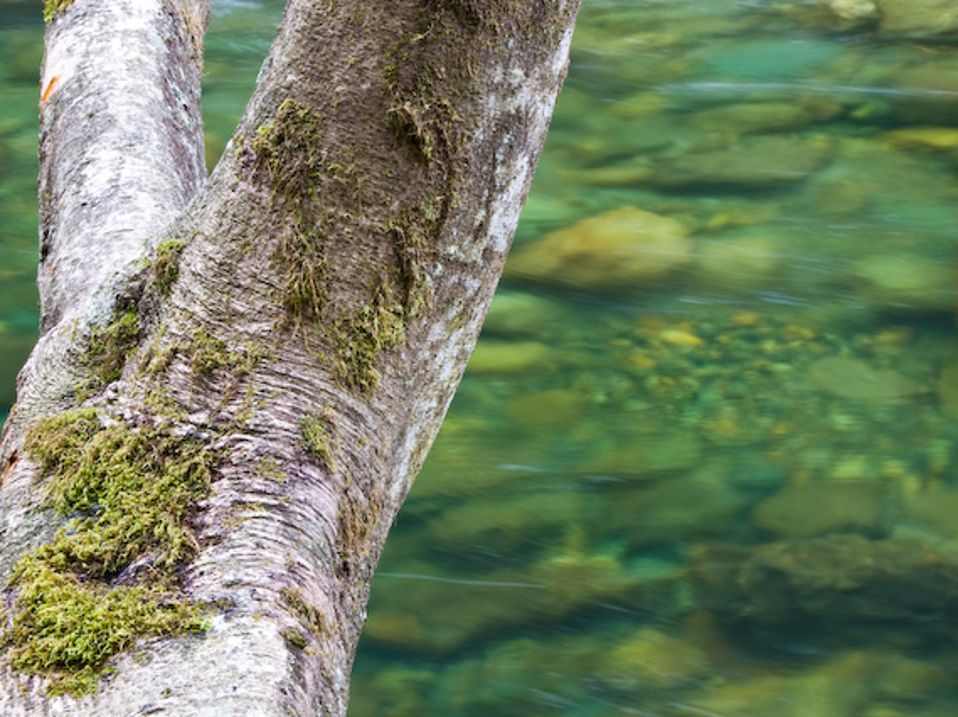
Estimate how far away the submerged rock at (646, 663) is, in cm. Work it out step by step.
Edges: (597, 671), (707, 661)
Real span ≈ 33.4 cm
Apparent span = √((707 - 597)² + (671 - 661)²) = 110 px
Focal length ≈ 1280 px
Distance = focal length · real span / apparent span = 1280 · 33.4 / 110 = 388.7 cm
